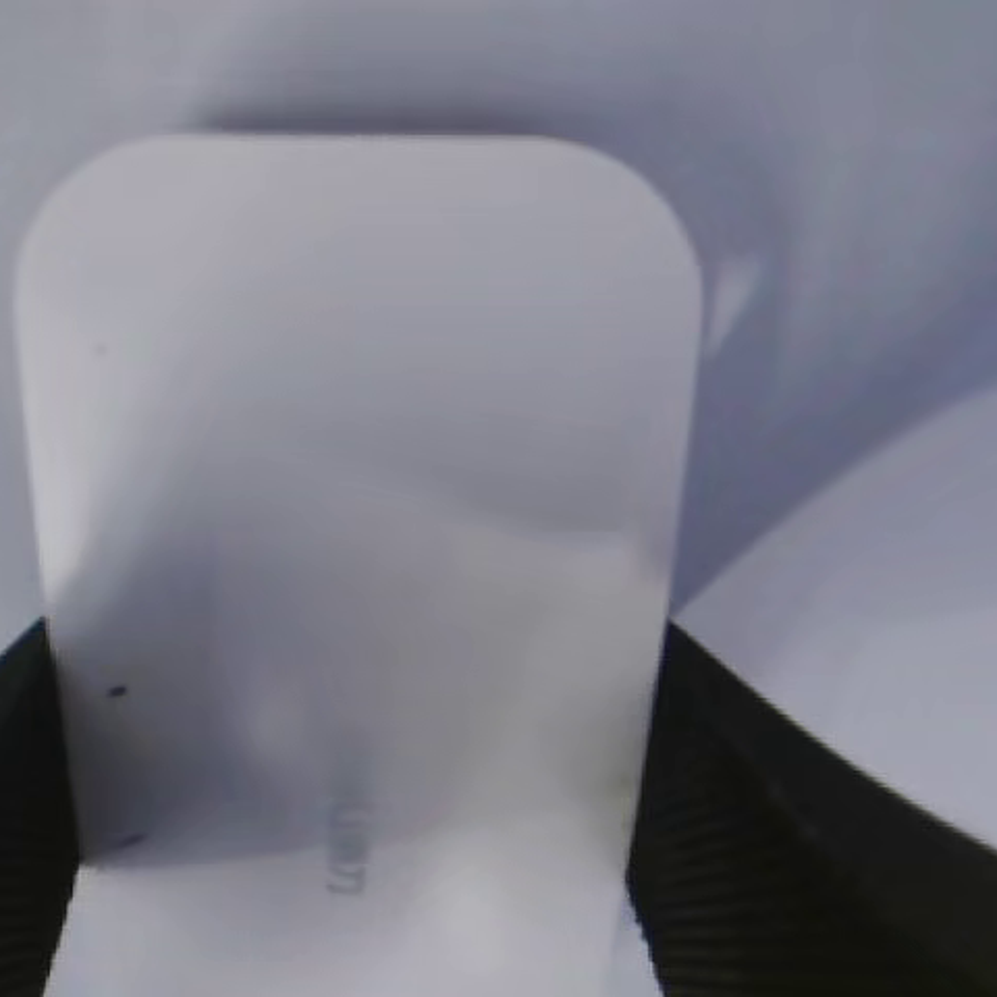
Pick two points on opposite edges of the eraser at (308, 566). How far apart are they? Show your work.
Real size ≈ 6.2 cm
Edges: (40, 566), (669, 566)
Size in the image = 669 − 40 = 629 px
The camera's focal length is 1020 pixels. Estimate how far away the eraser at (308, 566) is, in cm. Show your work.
Depth = focal length × real size / size in the image = 1020 × 6.2 / 629 = 10.1 cm
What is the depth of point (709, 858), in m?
0.089
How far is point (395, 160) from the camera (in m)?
0.088
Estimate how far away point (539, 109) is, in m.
0.104
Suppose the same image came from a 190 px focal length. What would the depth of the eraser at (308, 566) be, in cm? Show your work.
Depth = focal length × real size / size in the image = 190 × 6.2 / 629 = 1.9 cm
